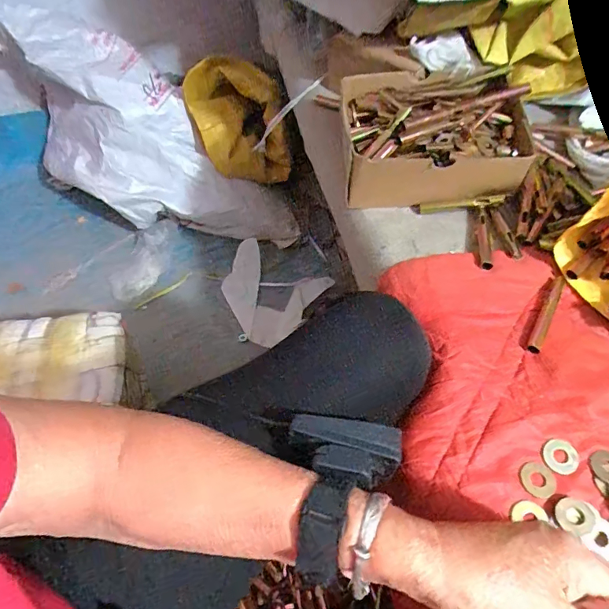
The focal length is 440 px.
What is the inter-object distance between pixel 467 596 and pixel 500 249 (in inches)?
12.92

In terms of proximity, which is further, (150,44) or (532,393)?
(150,44)

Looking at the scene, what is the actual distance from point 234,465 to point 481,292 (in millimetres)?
278

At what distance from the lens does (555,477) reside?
1.050 ft

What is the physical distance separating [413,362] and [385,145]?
25.0cm

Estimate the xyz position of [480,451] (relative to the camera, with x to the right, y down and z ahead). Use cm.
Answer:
(13.2, 11.0, 33.1)

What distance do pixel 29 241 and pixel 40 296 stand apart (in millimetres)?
286

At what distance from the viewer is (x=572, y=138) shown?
0.531 meters

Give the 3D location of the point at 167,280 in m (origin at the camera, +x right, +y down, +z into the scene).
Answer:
(-0.305, -0.053, 0.982)

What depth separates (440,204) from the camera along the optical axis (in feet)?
1.584

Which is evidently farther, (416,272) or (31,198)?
(31,198)

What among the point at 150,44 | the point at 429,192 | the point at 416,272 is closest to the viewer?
the point at 416,272

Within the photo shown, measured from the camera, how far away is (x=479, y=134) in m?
0.469

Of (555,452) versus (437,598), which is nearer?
(437,598)

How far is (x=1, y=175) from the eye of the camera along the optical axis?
1.151 m

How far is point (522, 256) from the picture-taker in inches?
17.26

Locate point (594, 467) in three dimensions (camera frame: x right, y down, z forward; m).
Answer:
(0.212, 0.120, 0.323)

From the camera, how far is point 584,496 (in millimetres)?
313

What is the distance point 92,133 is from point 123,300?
345 millimetres

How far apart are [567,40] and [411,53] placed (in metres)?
0.183

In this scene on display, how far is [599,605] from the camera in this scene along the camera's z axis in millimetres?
230

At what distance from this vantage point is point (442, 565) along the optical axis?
0.732 feet

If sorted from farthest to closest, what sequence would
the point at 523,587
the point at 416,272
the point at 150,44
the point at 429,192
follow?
the point at 150,44
the point at 429,192
the point at 416,272
the point at 523,587
